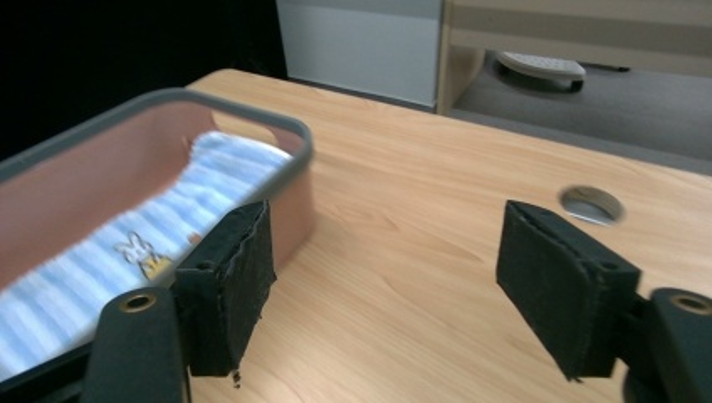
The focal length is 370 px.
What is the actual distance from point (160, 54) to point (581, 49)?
4.167ft

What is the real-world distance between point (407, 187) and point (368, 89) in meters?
1.277

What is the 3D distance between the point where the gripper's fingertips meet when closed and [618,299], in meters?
0.062

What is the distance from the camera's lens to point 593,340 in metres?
0.067

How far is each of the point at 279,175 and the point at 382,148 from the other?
18.7 centimetres

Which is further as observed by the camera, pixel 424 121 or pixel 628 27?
pixel 628 27

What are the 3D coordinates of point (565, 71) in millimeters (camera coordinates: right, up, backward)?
(904, 559, -1562)

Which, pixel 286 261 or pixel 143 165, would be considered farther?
pixel 143 165

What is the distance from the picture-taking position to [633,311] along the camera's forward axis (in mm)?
66

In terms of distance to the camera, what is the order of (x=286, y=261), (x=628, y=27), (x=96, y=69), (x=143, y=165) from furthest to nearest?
(x=628, y=27) > (x=96, y=69) > (x=143, y=165) > (x=286, y=261)

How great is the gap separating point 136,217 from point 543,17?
1266mm

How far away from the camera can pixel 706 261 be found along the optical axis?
10.30 inches

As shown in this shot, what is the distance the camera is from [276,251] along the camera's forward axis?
0.880 ft

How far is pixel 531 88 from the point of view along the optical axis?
1.644 metres

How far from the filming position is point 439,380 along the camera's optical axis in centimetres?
21.5

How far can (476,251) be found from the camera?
0.284 meters

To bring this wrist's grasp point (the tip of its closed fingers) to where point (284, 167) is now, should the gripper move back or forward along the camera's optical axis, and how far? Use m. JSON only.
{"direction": "forward", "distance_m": 0.123}

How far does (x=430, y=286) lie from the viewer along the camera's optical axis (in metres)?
0.264

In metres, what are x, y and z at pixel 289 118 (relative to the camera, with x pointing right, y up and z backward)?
(-0.050, 0.063, -0.279)

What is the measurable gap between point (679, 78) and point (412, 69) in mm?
1232

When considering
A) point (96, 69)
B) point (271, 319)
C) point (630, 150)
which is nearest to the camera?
point (271, 319)

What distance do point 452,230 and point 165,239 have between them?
229mm

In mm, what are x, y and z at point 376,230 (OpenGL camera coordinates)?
(18, -25, -308)

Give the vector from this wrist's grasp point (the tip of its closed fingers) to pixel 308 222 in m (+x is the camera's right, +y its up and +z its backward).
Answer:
(-0.047, -0.011, -0.183)

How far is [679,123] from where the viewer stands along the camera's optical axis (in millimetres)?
1368

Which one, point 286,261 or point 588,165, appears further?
point 588,165

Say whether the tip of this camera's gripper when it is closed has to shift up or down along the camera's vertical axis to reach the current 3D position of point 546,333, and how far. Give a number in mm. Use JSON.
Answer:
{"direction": "down", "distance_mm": 22}
